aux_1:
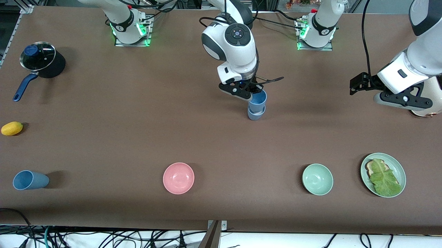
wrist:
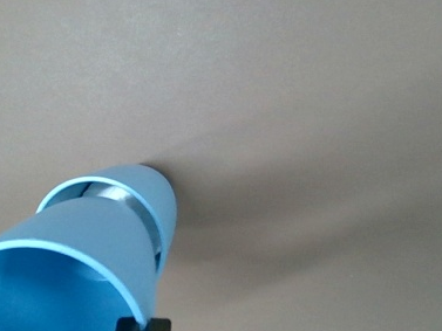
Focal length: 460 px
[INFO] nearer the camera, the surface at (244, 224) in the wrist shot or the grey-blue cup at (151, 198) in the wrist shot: the grey-blue cup at (151, 198) in the wrist shot
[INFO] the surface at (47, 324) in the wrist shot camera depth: 20.0 cm
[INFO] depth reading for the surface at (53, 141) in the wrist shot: 34.7 cm
